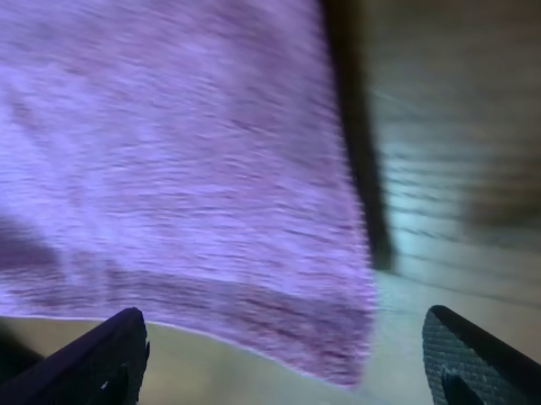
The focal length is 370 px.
**Quick check: fingertips to the purple cloth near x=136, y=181, along the approach axis, how far (mm)? Use a full sentence.**
Counting only the direction the gripper points, the purple cloth is ahead of the jaw tips by 67 millimetres.

**Horizontal and vertical move so the jaws point at the purple cloth (mm)? Use a full sentence.**
Depth aside, aligning with the purple cloth needs a move of 59 millimetres to the left and 16 millimetres up.

